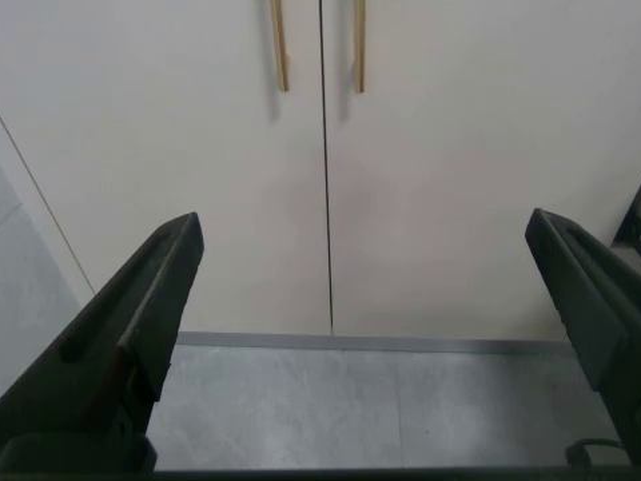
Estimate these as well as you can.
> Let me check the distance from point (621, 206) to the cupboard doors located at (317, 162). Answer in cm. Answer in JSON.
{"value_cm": 34.9}
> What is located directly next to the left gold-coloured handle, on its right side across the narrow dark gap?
Another gold-coloured handle
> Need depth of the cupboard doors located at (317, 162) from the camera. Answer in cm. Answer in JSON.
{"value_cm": 48.1}
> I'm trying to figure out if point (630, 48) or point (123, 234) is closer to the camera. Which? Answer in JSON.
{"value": "point (630, 48)"}
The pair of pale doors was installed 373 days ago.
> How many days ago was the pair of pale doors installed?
The pair of pale doors was installed 373 days ago.
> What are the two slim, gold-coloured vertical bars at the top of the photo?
Door handles
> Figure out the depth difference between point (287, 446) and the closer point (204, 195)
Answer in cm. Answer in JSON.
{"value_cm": 15.2}
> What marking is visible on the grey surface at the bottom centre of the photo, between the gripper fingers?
A thin straight line
